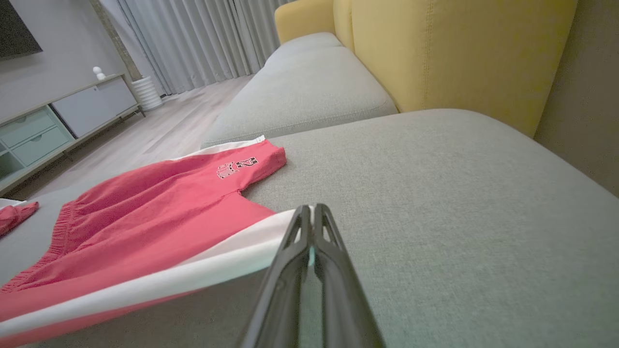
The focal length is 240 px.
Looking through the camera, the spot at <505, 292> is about 0.164m away.
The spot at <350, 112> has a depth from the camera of 0.601m.
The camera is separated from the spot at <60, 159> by 2.131m.
